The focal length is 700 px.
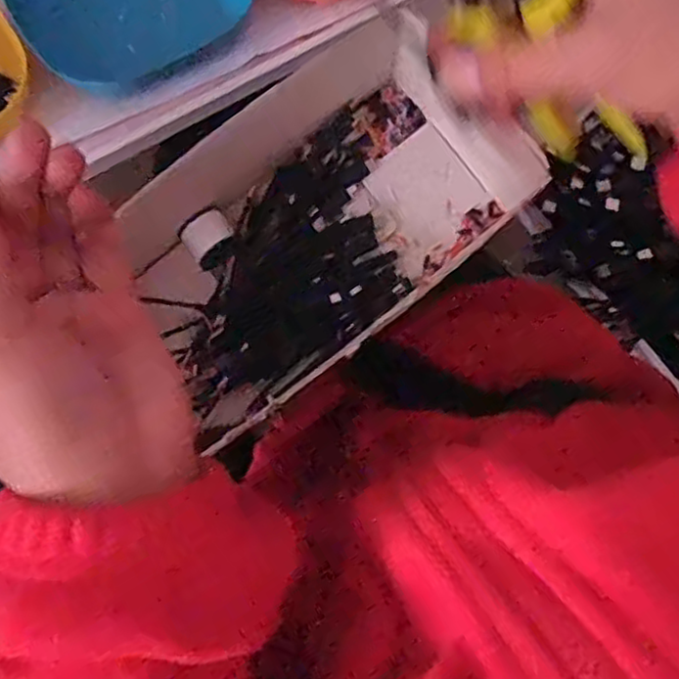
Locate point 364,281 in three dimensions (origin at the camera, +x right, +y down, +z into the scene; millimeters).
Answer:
(16, -37, 441)

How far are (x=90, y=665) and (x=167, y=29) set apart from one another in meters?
0.366

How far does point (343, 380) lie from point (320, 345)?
3.7 centimetres

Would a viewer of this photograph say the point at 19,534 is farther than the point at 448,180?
No

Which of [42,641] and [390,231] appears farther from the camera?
[390,231]

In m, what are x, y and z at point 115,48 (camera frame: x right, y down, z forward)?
(-0.138, -0.180, 0.426)

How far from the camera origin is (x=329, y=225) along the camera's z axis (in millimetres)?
443

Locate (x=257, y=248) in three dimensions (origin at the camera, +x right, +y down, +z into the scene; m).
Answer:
(-0.051, -0.058, 0.440)

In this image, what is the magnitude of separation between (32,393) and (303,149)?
270mm

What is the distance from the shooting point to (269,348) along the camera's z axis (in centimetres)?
42.8

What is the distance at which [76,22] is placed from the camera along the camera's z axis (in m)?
0.424

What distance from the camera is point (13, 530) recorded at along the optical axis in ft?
0.713

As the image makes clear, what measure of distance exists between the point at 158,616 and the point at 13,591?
0.043 m

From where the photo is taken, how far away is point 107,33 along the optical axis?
427 millimetres

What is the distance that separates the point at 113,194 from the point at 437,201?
20.2 centimetres

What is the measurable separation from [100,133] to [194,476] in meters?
0.256

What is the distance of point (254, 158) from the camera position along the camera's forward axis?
1.461 ft

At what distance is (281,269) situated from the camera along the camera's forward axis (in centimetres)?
43.9

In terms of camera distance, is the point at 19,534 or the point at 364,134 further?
the point at 364,134

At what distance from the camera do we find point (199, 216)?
43.9 centimetres

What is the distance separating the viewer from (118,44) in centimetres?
42.6
